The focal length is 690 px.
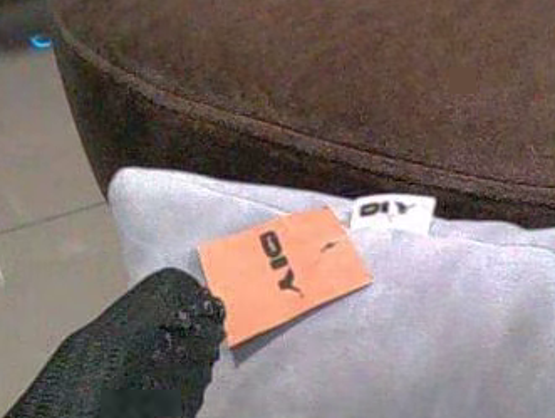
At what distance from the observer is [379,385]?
20.4 centimetres

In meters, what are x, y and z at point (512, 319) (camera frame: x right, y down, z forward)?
(0.071, 0.033, 0.198)

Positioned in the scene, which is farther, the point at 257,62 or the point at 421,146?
the point at 257,62

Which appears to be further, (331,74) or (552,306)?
(331,74)

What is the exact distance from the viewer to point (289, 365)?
217 mm

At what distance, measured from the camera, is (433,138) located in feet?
0.869

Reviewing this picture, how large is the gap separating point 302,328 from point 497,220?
9.3 centimetres

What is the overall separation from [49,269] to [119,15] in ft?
1.718

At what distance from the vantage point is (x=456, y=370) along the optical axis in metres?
0.197

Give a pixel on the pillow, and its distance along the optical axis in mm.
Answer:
[470, 405], 191 mm

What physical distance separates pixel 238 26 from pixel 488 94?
124mm

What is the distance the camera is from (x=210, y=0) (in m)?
0.345

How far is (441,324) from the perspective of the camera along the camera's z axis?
0.206m

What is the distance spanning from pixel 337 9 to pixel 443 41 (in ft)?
0.177

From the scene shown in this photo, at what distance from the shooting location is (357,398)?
0.672 feet

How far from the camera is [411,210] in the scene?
0.779ft

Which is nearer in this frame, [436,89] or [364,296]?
[364,296]

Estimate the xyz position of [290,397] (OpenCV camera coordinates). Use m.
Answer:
(0.004, 0.059, 0.214)
